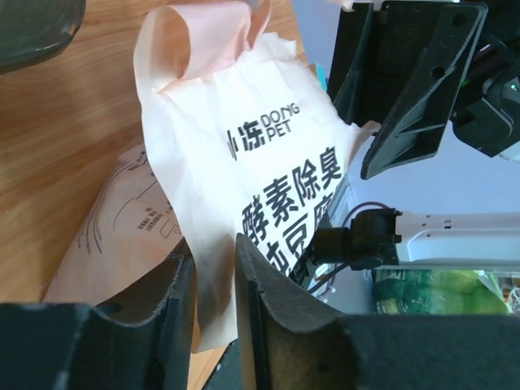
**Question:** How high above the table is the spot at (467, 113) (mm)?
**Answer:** 254 mm

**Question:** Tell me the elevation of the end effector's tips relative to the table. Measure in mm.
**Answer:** 161 mm

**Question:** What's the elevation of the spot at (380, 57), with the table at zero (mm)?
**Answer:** 205 mm

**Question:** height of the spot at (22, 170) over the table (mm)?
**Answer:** 0 mm

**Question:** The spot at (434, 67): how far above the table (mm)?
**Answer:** 240 mm

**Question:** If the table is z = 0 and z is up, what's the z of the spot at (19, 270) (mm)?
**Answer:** 0 mm

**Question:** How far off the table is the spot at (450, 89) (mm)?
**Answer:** 246 mm

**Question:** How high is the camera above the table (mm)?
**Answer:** 252 mm

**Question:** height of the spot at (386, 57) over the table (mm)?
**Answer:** 209 mm

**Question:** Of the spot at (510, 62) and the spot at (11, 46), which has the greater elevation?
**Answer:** the spot at (510, 62)

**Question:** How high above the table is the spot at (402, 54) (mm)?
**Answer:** 220 mm

